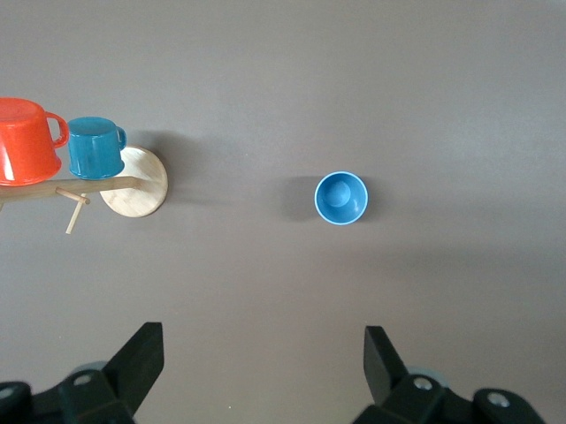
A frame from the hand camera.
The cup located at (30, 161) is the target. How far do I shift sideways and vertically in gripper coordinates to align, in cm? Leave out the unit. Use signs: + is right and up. [-25.3, 10.2]
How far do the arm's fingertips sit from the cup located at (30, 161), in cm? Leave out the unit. 33.6
